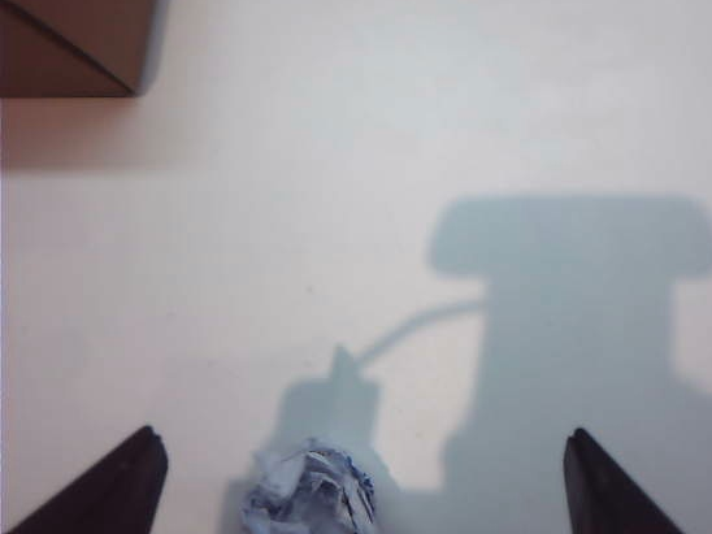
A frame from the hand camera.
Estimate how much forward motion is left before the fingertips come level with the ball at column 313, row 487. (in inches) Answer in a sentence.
The remaining forward travel before the fingers are even with the ball at column 313, row 487 is 1.3 inches.
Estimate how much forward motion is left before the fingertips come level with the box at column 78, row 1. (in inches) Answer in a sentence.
The remaining forward travel before the fingers are even with the box at column 78, row 1 is 5.0 inches.
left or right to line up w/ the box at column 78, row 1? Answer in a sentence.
Compared with the jaws, the box at column 78, row 1 is off to the left.
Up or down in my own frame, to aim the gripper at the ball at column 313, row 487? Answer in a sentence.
For pointing at the ball at column 313, row 487, the required vertical shift in the gripper's frame is down.
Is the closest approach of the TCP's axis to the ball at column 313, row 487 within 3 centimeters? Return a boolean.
false
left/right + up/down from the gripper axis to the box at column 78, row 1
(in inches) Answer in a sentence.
To line the gripper up with the box at column 78, row 1 in its own frame, it should move 3.9 inches to the left and 1.7 inches up.
